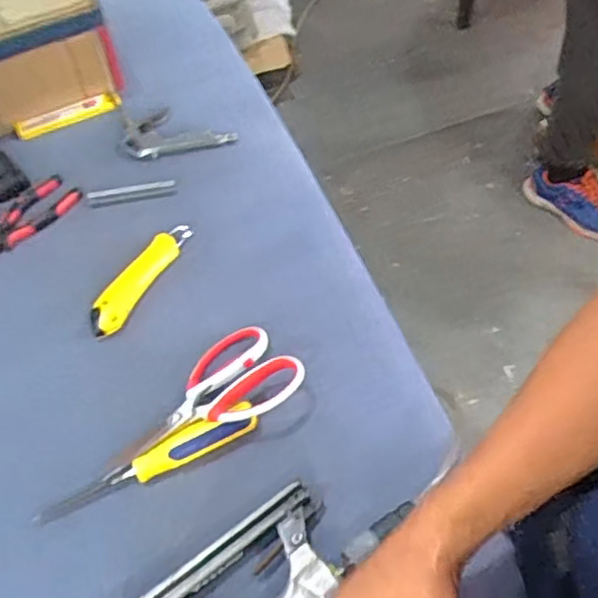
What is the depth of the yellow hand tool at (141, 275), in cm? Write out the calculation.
Edges: (183, 224), (95, 336)
Actual size parallel to the image plane ≈ 15.0 cm
Size in the image = sqrt((183 - 95)^2 + (336 - 224)^2) = 142 px
Focal length ≈ 620 px
Distance from the camera = focal length * actual size / size in the image = 620 * 15.0 / 142 = 65.5 cm
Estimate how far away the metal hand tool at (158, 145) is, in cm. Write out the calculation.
Edges: (124, 132), (238, 138)
Actual size parallel to the image plane ≈ 14.4 cm
Size in the image = sqrt((238 - 124)^2 + (138 - 132)^2) = 114 px
Distance from the camera = focal length * actual size / size in the image = 620 * 14.4 / 114 = 78.3 cm
